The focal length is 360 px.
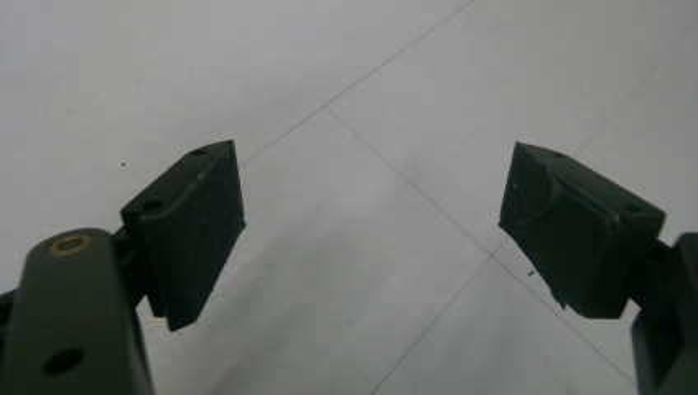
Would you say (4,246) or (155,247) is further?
(4,246)

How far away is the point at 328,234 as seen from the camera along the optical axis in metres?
0.135

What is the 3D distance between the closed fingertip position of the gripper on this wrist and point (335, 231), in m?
0.035

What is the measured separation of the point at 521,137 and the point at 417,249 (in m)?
0.074

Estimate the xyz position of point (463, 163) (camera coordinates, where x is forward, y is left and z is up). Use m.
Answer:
(0.152, -0.049, 0.015)

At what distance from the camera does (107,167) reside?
0.140 meters

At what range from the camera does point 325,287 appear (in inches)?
5.00

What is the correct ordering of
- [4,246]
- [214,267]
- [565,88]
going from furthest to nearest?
1. [565,88]
2. [4,246]
3. [214,267]

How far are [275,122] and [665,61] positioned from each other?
0.657 feet

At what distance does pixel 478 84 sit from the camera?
0.171m

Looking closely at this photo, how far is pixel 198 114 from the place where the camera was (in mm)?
154

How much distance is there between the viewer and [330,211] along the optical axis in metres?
0.139

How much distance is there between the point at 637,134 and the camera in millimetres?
162

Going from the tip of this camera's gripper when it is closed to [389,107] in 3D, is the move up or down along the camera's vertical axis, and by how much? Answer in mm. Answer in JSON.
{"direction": "up", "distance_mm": 36}

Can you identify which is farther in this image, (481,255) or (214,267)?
(481,255)

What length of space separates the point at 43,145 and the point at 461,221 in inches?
6.69

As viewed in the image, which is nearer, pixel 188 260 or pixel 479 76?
pixel 188 260

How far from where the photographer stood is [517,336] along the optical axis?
12.4 cm

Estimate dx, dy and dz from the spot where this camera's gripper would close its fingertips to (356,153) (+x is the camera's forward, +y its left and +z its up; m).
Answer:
(0.043, 0.002, 0.014)

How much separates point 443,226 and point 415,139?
0.134 ft

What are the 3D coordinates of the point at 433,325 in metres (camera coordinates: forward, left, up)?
(0.124, -0.029, -0.044)

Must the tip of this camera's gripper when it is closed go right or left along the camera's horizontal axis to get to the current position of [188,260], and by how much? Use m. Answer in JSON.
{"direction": "left", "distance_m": 0.039}

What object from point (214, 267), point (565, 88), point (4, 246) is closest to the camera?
point (214, 267)

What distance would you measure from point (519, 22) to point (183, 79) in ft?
0.567

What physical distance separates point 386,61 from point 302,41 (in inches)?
1.67

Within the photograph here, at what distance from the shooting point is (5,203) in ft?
0.430

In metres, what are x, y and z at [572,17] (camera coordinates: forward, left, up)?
(0.193, -0.121, 0.099)
